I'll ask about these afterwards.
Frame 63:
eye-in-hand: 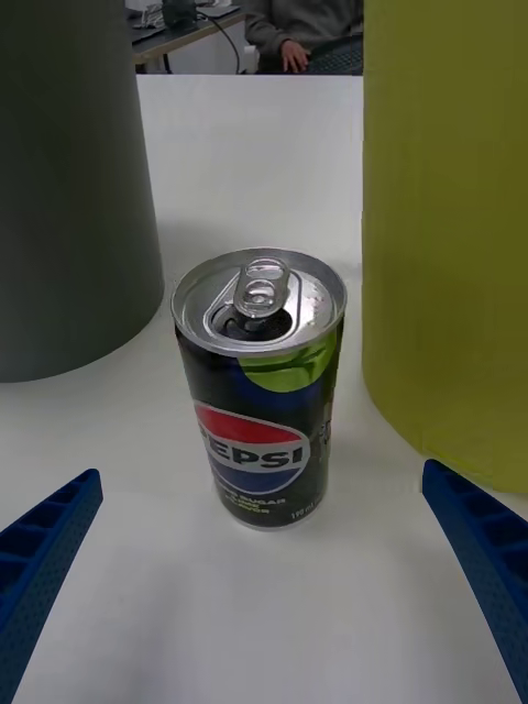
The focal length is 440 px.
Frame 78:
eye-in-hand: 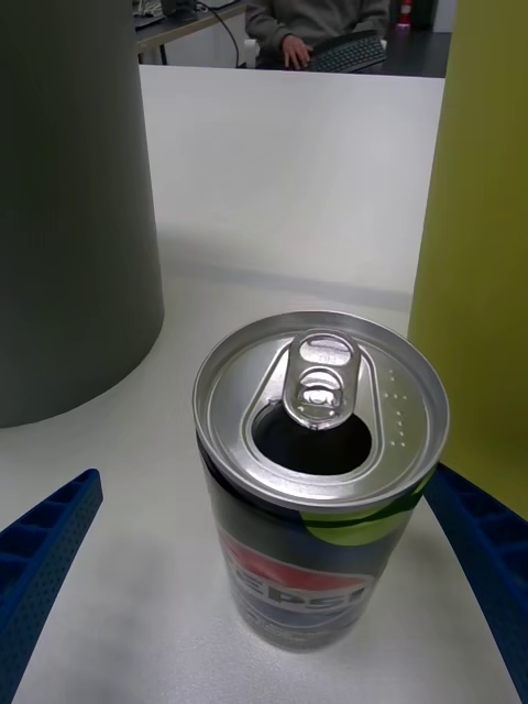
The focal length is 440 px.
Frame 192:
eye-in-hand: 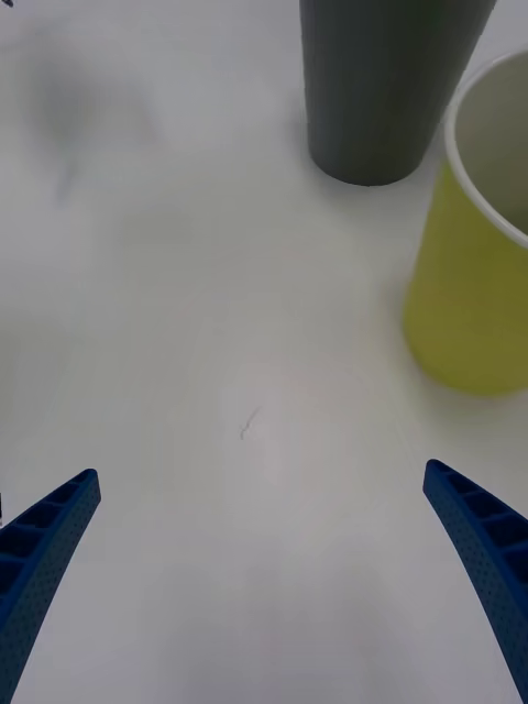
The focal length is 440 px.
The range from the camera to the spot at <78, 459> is 0.40 meters.
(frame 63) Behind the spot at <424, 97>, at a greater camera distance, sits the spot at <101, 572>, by 0.06 meters.
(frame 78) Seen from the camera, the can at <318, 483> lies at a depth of 0.08 meters.
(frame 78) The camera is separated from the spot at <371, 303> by 0.28 meters.
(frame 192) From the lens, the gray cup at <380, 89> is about 0.42 meters away.
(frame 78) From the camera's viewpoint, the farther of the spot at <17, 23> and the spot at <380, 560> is the spot at <17, 23>.
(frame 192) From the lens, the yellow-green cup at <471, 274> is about 0.28 meters away.
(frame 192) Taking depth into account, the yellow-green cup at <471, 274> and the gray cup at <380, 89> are 0.25 meters apart.
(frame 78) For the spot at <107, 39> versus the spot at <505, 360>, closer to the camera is the spot at <505, 360>.
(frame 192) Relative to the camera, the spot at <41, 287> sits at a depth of 0.48 meters.
